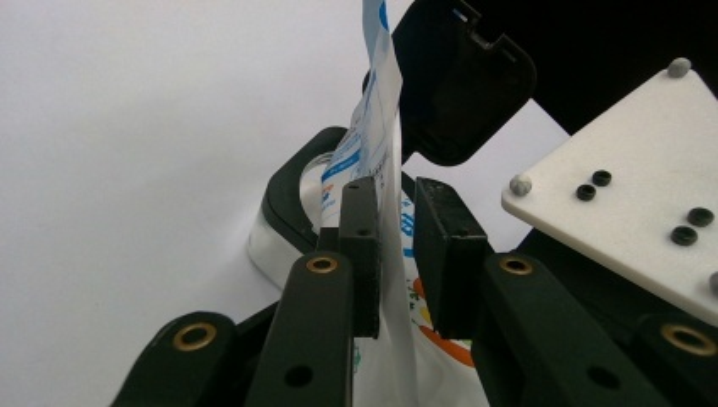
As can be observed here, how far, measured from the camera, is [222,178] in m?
0.258

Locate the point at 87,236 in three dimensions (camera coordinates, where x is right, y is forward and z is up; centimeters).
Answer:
(-15.6, 20.9, -1.9)

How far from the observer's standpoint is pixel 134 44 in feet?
0.921

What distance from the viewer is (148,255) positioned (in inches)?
8.53

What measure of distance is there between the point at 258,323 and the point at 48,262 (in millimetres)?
195

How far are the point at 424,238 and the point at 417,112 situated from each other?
123 mm

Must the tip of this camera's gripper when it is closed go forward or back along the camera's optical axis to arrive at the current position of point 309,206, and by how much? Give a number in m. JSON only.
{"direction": "forward", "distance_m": 0.069}

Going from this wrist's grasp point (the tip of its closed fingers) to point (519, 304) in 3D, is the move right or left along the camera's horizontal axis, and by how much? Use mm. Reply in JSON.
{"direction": "right", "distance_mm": 17}

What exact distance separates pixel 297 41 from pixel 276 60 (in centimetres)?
3.8

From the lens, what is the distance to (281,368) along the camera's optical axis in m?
0.050

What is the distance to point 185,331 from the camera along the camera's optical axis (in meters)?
0.059

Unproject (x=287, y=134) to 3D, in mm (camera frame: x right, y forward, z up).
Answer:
(-58, 297, 56)

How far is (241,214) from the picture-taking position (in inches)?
9.87

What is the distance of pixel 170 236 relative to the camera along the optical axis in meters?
0.226

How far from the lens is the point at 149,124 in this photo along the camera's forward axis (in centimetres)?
25.5

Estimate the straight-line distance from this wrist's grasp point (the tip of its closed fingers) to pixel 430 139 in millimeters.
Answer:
108

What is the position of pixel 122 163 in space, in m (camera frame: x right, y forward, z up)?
(-0.153, 0.236, 0.026)

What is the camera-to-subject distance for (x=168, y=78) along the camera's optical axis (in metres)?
0.278

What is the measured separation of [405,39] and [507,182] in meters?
0.236

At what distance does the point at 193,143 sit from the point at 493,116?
201 mm

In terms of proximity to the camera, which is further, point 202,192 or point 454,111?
point 202,192

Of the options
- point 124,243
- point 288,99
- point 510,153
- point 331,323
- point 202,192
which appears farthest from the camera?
point 510,153

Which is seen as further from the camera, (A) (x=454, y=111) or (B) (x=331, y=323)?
(A) (x=454, y=111)

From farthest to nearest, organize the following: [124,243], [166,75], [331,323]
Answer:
[166,75] → [124,243] → [331,323]

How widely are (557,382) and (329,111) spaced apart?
30.2 centimetres

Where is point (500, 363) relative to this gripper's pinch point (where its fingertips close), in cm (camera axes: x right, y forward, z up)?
(1.8, -4.0, -2.9)

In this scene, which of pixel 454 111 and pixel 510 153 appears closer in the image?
pixel 454 111
